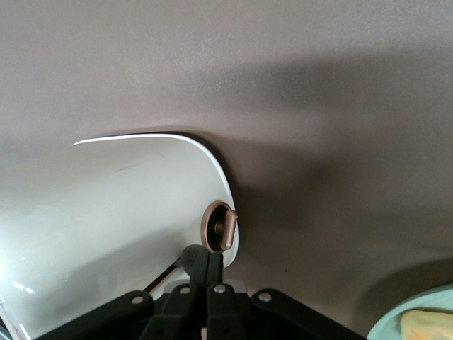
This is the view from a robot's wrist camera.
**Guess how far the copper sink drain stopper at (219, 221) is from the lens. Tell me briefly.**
The depth of the copper sink drain stopper at (219, 221) is 0.202 metres.

